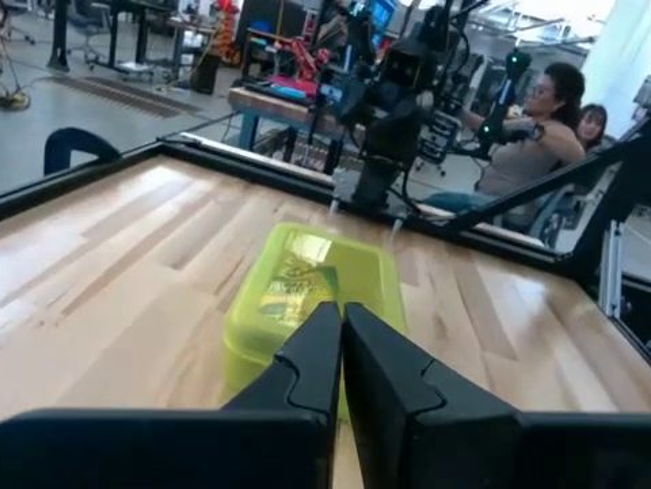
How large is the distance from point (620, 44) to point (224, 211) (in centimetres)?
419.2

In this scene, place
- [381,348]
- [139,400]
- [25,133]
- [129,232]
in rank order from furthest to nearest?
1. [25,133]
2. [129,232]
3. [139,400]
4. [381,348]

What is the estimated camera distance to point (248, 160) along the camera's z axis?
77.7 centimetres

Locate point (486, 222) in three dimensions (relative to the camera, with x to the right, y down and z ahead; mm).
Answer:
(270, -38, 751)

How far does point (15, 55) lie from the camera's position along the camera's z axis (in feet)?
12.657

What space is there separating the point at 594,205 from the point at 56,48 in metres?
4.670

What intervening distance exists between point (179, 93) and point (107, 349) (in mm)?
4420

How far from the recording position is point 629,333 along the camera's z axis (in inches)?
22.76

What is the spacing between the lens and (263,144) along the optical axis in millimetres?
1885

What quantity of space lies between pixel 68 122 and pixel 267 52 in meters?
1.851

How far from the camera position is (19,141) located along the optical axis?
8.247 feet

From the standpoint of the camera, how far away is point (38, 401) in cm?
26.0

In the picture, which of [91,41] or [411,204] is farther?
[91,41]

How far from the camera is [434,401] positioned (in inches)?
2.38

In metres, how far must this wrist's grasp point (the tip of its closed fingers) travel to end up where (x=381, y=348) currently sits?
0.032

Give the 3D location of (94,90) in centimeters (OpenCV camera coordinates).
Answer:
(-211.6, -140.7, 391.7)

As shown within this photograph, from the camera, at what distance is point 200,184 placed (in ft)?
2.118

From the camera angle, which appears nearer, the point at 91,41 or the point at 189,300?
the point at 189,300

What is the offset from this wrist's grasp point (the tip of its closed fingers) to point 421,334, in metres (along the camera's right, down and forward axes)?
(0.091, 0.071, 0.338)

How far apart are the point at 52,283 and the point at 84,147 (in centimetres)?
29.1

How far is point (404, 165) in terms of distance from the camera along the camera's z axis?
2.251 feet

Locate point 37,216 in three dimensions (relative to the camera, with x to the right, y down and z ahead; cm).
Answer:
(-29.8, -2.9, 44.0)

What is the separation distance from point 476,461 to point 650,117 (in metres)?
0.745

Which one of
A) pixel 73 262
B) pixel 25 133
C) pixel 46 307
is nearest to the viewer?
pixel 46 307

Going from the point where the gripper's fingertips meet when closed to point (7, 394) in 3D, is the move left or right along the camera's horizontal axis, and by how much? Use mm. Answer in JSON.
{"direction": "left", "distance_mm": 200}

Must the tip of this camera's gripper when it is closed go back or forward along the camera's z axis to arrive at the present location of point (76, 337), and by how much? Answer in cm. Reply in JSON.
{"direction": "forward", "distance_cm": 20.4}

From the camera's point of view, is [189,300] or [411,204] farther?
[411,204]
